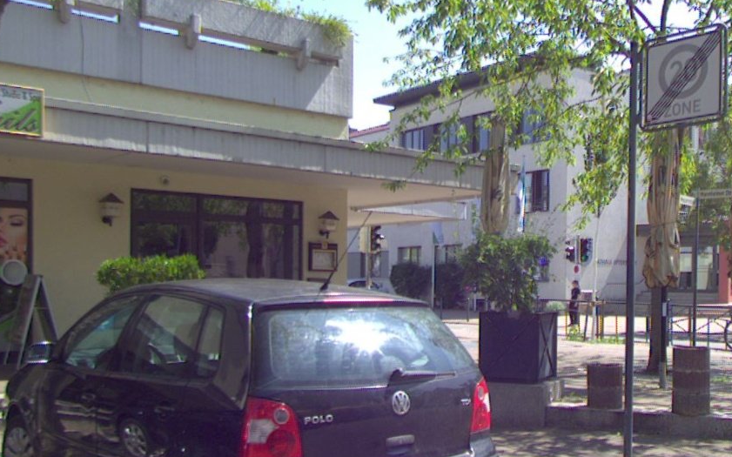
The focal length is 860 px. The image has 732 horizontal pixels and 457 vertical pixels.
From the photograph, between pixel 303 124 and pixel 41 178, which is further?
pixel 303 124

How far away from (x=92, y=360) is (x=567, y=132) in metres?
10.3

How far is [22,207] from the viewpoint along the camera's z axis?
39.5 feet

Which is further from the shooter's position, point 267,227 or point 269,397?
point 267,227

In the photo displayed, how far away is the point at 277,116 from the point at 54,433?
9542 millimetres

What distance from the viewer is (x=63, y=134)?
33.7 feet

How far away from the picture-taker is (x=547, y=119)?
11793mm

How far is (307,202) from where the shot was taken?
47.8 ft

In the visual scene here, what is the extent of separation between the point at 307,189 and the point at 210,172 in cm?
188

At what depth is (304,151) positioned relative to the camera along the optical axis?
39.9ft

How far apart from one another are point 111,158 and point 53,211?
1081mm

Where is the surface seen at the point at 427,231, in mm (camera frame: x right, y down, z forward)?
(3489, 213, 48126)

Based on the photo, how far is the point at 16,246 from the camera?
11.9 m

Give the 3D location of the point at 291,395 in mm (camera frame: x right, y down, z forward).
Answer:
(-313, 684, 3669)

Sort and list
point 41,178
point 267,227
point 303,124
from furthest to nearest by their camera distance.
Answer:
point 267,227 > point 303,124 > point 41,178

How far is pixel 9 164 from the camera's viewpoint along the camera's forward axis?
1194 centimetres

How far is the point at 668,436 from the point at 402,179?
6.45m

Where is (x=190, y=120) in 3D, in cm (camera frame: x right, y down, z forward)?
(-218, -128, 1116)

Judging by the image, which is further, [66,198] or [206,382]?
[66,198]

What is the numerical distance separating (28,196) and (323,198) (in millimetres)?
4639

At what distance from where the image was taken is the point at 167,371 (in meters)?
4.34

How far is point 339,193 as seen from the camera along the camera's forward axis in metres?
15.0

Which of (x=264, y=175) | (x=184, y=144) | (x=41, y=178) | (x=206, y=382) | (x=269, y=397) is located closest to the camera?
(x=269, y=397)
